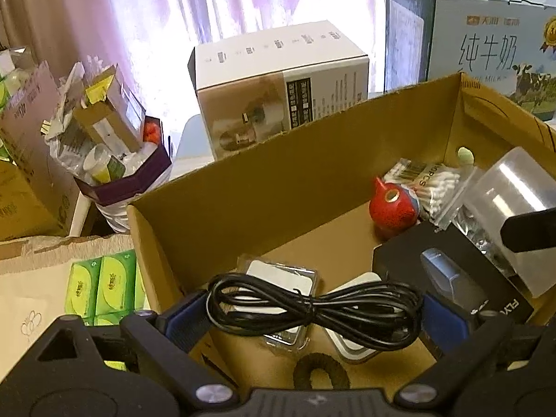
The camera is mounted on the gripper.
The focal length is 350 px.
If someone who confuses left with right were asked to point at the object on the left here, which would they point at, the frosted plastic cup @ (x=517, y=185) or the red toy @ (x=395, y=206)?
the frosted plastic cup
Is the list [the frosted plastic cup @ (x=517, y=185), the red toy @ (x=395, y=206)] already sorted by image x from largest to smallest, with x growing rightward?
yes
